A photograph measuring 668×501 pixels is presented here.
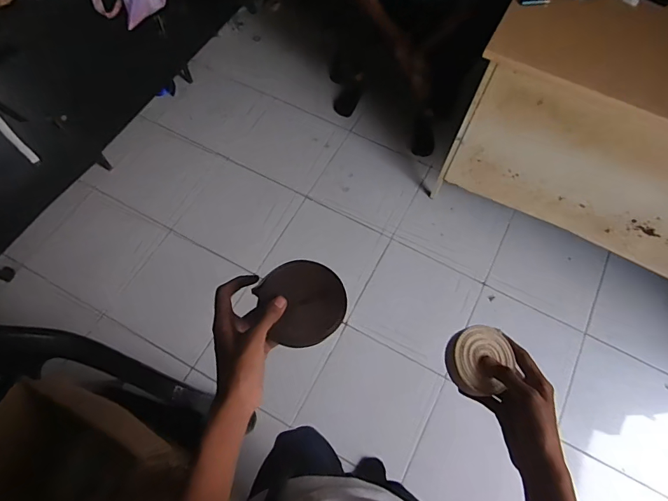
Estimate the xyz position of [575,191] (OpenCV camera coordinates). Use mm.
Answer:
(799, -197, 1396)

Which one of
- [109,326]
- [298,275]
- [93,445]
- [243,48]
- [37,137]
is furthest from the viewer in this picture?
[243,48]

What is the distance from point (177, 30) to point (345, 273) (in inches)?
48.58

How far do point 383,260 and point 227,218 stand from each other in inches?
25.98

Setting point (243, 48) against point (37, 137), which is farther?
point (243, 48)

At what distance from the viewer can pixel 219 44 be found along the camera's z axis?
2031mm

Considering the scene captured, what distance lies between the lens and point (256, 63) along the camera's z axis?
80.72 inches

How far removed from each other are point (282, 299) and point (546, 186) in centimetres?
127.9

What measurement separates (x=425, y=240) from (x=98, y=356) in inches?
46.71

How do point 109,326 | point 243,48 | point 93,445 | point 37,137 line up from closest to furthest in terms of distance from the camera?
point 93,445 → point 37,137 → point 109,326 → point 243,48

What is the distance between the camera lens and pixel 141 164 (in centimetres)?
172.6

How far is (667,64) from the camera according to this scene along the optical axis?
3.705 feet

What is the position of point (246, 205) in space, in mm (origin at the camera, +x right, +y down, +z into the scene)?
(-364, -187, 1756)

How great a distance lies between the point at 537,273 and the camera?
1664 mm

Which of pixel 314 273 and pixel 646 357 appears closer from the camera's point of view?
pixel 314 273

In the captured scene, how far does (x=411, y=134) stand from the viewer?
71.20 inches

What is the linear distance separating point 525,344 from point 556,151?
0.733m

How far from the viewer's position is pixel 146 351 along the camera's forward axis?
1.534 metres

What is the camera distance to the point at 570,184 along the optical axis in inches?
54.63

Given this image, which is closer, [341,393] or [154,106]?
[341,393]

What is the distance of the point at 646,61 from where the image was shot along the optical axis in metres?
1.174

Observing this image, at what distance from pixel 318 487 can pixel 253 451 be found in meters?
0.887

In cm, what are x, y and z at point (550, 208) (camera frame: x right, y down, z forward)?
(77.4, -15.1, 150.7)
